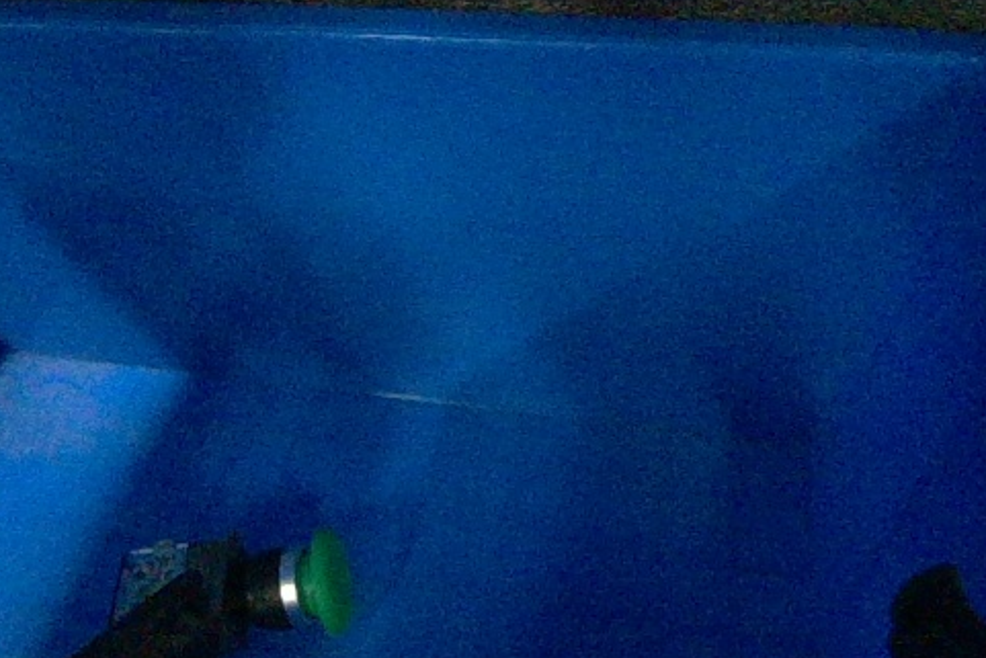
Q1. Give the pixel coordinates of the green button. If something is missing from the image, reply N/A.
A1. [292, 581]

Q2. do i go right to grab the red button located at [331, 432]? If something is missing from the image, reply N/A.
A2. N/A

